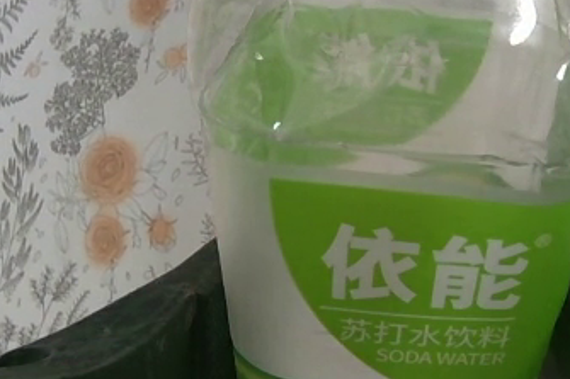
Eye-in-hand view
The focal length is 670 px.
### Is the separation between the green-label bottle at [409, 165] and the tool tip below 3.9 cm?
No.

